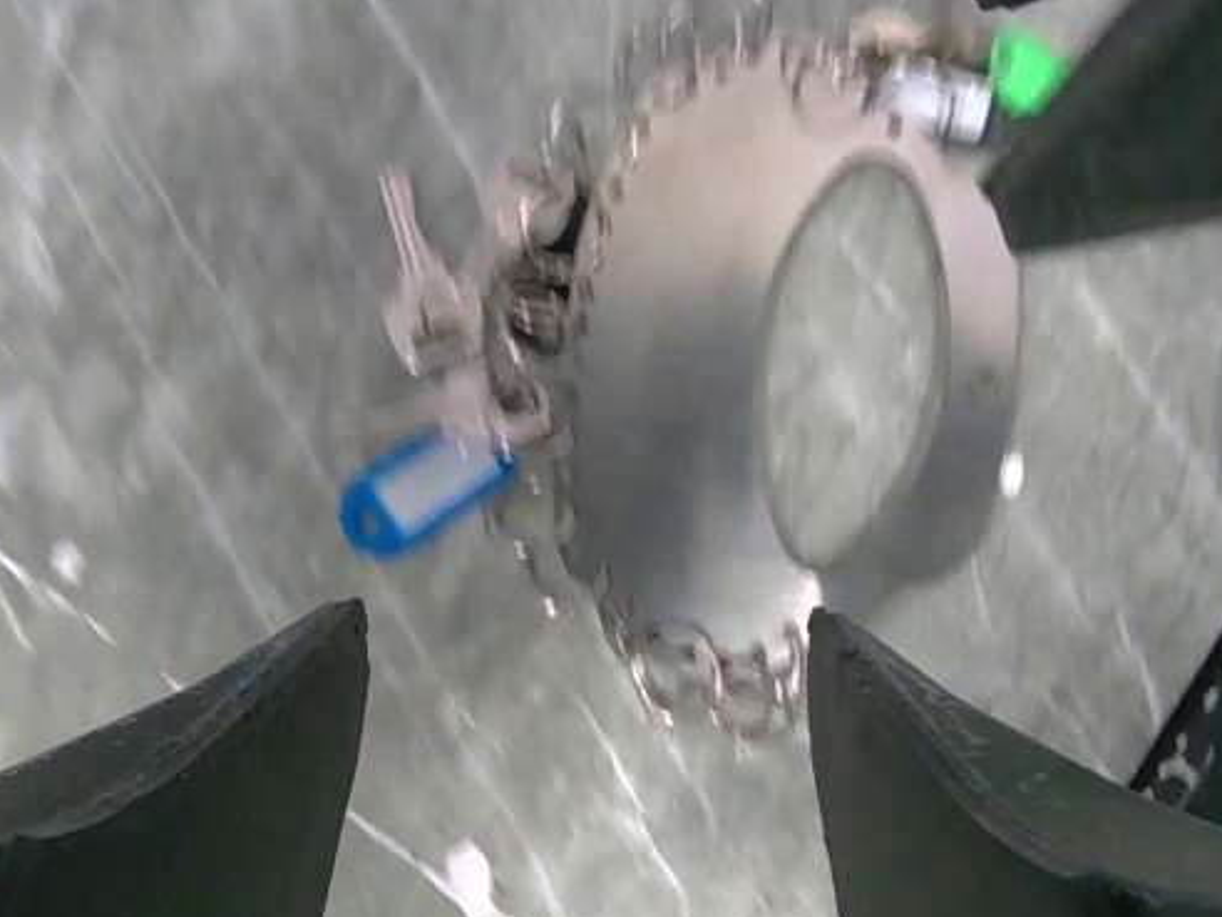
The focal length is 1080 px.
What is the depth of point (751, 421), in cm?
28.5
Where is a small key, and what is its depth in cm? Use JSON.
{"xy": [433, 309], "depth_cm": 28.1}
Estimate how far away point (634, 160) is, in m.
0.291
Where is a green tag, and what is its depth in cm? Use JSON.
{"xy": [1017, 48], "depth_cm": 29.3}
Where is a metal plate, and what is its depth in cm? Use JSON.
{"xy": [746, 152], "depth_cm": 29.4}
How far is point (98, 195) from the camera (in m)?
0.277
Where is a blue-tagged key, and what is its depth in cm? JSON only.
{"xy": [438, 475], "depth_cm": 27.5}
